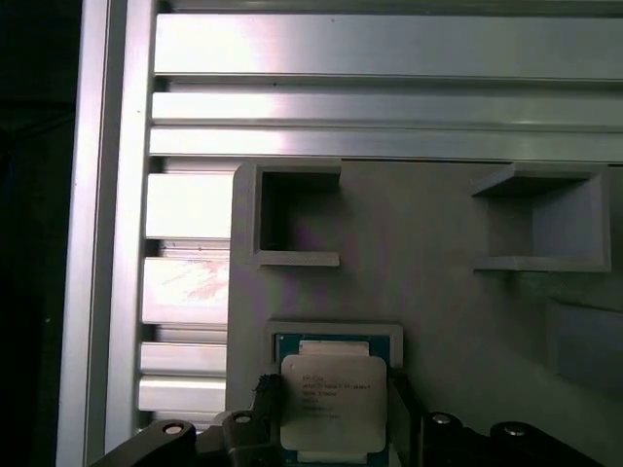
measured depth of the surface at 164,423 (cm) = 10.8
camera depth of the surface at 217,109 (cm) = 18.6
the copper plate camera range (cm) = no copper plate in view
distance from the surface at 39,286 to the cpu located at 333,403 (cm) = 114.2
